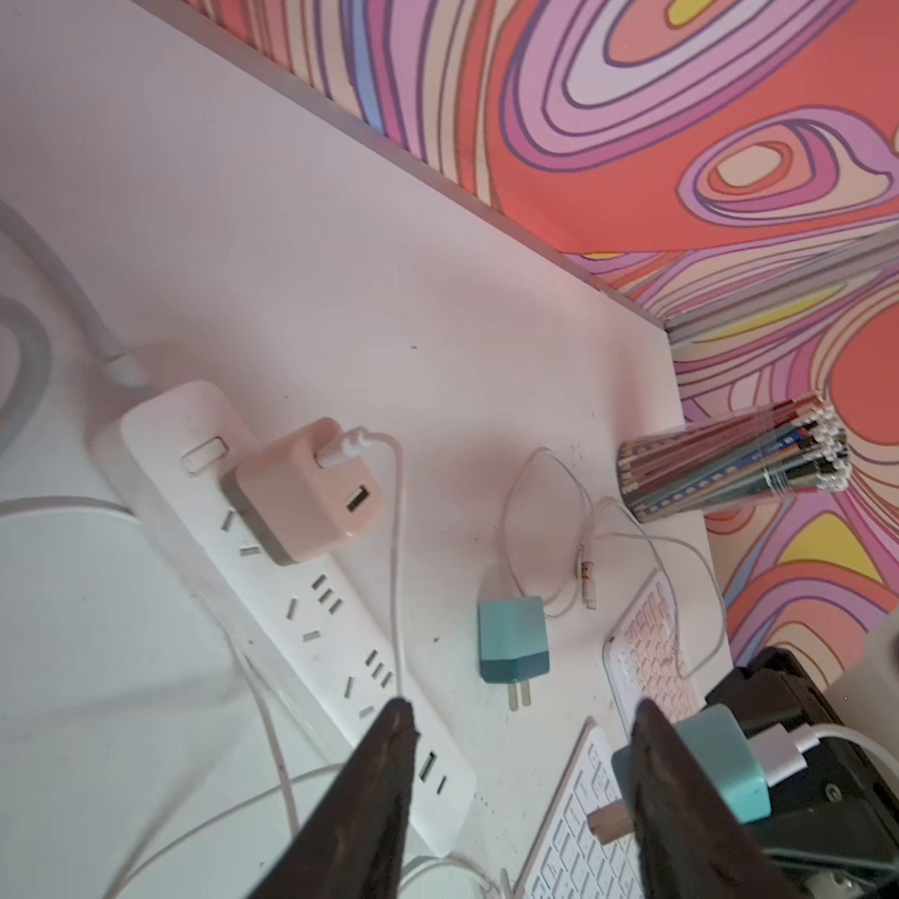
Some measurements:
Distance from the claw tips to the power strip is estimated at 13.8 centimeters.
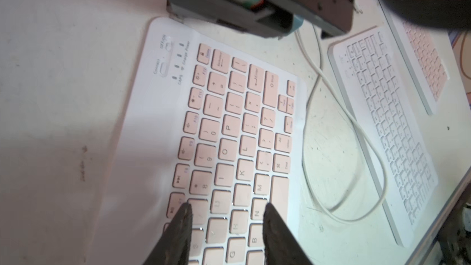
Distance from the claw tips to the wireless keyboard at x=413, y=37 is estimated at 44.2 centimeters.
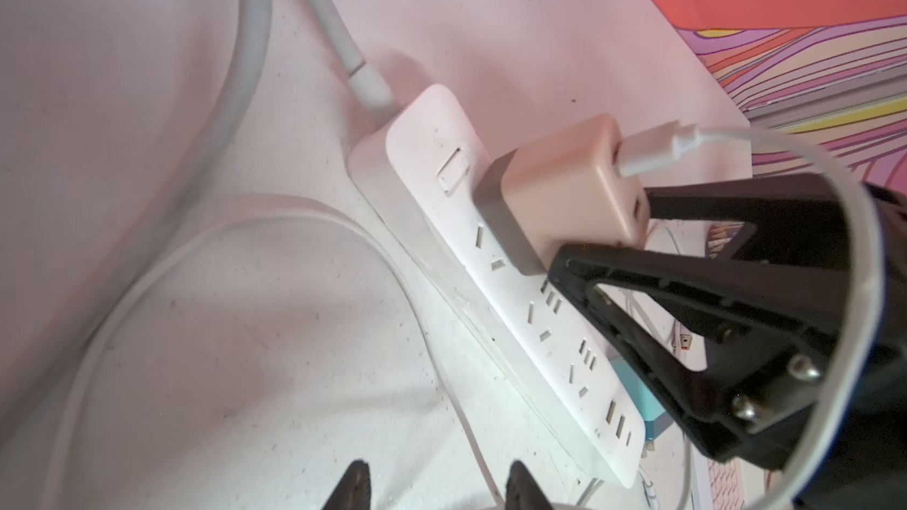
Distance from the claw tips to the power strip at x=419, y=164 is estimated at 9.0 centimeters.
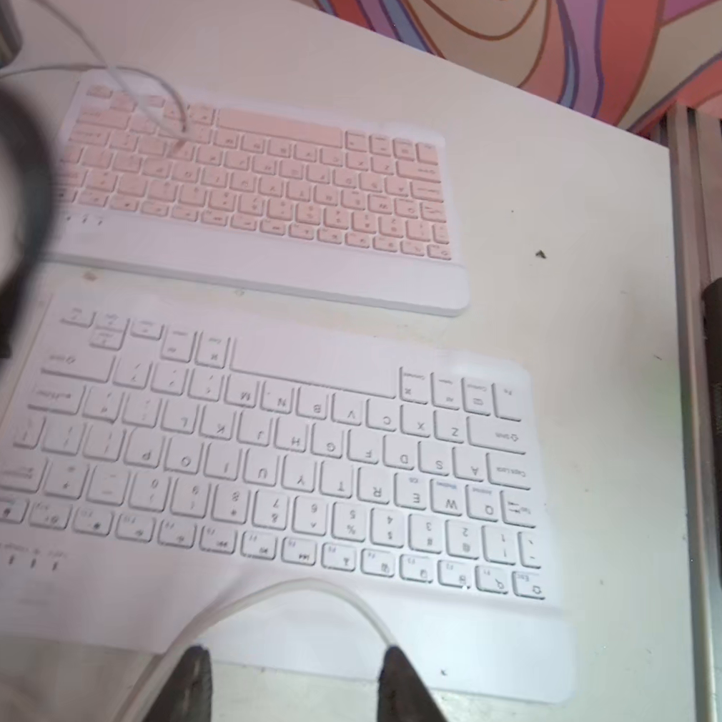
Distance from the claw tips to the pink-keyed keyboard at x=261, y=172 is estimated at 27.3 centimeters.
